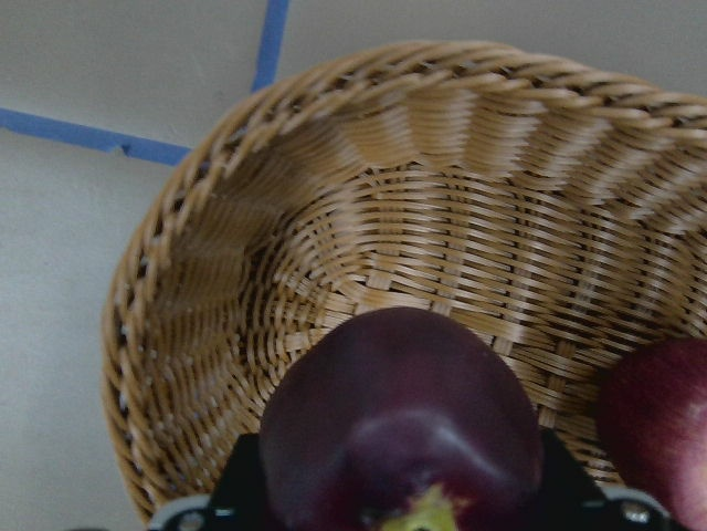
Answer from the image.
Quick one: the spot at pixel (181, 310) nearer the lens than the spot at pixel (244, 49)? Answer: yes
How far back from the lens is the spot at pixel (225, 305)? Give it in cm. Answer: 22.8
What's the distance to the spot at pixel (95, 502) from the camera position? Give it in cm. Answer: 25.8
